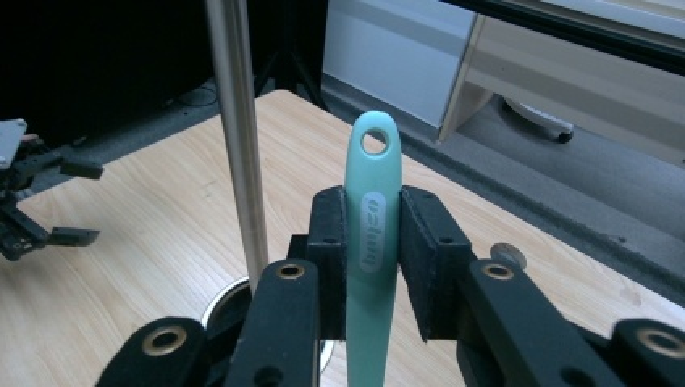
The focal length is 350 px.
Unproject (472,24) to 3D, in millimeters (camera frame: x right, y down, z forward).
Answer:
(495, -638, 1323)

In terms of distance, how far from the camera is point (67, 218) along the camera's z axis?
472mm

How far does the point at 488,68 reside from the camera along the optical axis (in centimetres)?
138.6

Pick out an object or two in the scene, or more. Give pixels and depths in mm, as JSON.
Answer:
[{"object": "teal spatula", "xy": [369, 242], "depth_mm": 105}]

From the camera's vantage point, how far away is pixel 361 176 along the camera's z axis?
0.099m

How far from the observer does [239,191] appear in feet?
0.734

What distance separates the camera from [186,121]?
1.675 m

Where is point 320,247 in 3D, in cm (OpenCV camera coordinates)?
(-0.4, 1.2, 7.4)

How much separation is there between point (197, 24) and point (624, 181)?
2050mm

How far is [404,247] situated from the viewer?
3.83 inches

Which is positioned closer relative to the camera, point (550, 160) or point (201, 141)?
point (201, 141)

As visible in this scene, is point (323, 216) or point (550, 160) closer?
point (323, 216)

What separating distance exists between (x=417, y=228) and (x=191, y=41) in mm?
1768

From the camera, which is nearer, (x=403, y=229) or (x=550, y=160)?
(x=403, y=229)

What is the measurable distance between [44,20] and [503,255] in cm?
149.3

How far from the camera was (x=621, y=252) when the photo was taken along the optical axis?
4.238ft

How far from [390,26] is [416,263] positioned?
1.654 meters

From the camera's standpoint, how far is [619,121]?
1188 mm
